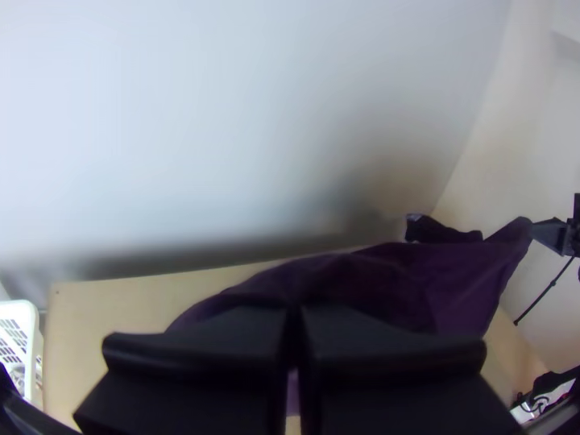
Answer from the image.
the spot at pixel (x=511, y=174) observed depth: 967 millimetres
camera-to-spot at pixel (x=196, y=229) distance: 783 millimetres
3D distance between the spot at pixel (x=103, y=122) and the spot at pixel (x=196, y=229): 407 millimetres
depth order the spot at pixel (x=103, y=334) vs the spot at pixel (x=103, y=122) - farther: the spot at pixel (x=103, y=122)
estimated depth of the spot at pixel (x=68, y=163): 515 millimetres
